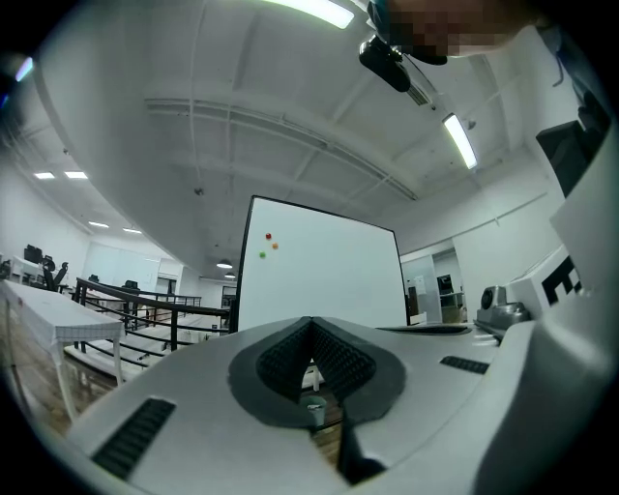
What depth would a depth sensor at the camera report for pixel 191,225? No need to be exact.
approx. 13 ft
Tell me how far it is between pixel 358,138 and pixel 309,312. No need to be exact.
approx. 9 ft
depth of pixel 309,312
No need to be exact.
approx. 2 ft
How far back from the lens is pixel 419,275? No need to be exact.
approx. 13 ft
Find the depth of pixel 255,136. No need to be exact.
approx. 7 ft
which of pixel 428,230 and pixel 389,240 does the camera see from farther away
pixel 428,230
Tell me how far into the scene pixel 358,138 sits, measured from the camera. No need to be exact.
approx. 7 ft
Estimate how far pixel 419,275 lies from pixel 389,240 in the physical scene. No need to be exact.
approx. 14 ft
